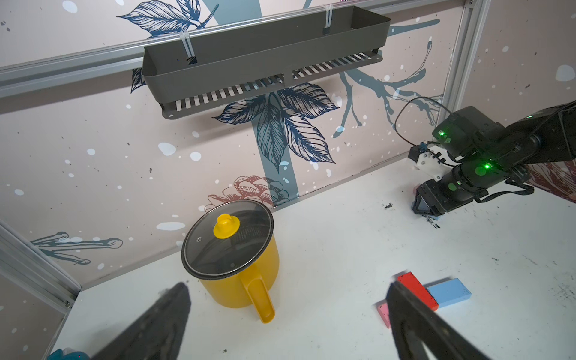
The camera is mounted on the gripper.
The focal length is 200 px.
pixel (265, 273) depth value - 14 in
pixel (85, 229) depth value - 18 in
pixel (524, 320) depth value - 12 in
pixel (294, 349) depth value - 13 in
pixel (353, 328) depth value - 13 in
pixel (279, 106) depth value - 20 in
